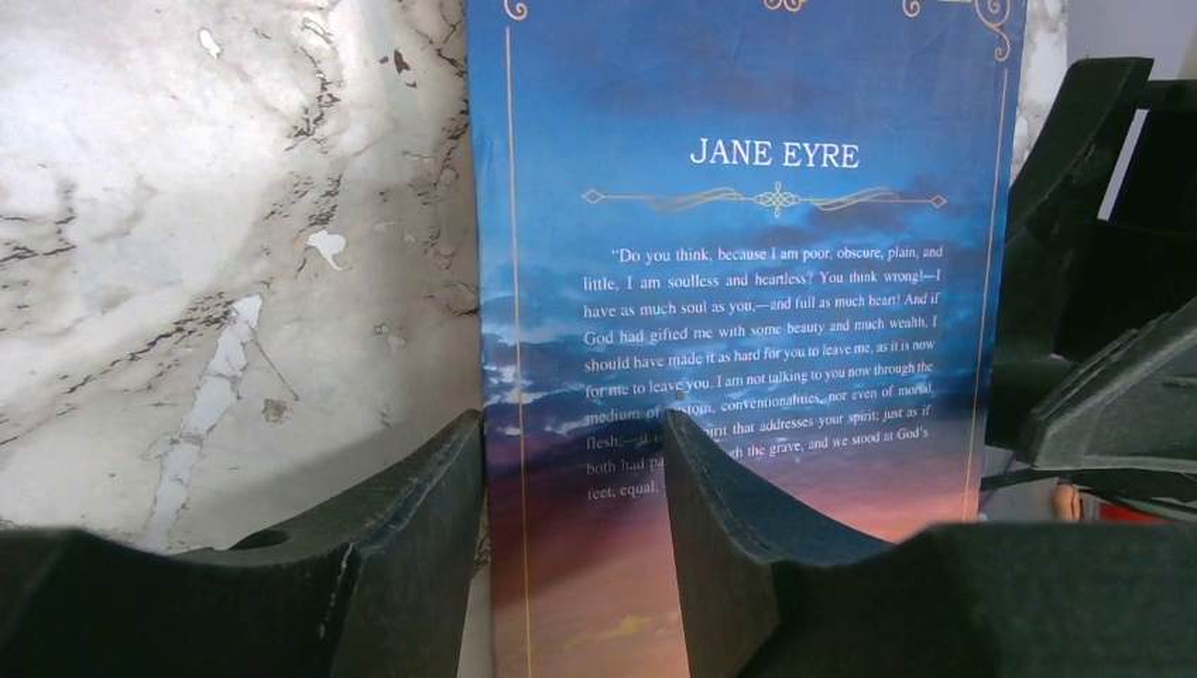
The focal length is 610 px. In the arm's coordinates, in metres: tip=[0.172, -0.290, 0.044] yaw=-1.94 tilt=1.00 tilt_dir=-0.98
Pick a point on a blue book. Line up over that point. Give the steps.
Blue book: at (741, 154)
Spot straight below the gripper: (574, 423)
Error right in the image ≈ 0.034 m
Error up in the image ≈ 0.066 m
Image right, in the arm's axes = (cos(yaw), sin(yaw)) = (cos(-1.94), sin(-1.94)) = (-0.361, -0.933)
Image up, in the arm's axes = (-sin(yaw), cos(yaw)) = (0.933, -0.361)
Move = error right * image right + error up * image up = 0.034 * (-0.361, -0.933) + 0.066 * (0.933, -0.361) = (0.049, -0.056) m
New position = tip + move = (0.172, -0.290) + (0.049, -0.056) = (0.221, -0.346) m
Length of the move = sqrt(0.049^2 + (-0.056)^2) = 0.074 m
Already lined up (within 0.02 m)? 0.074 >= 0.02, so no
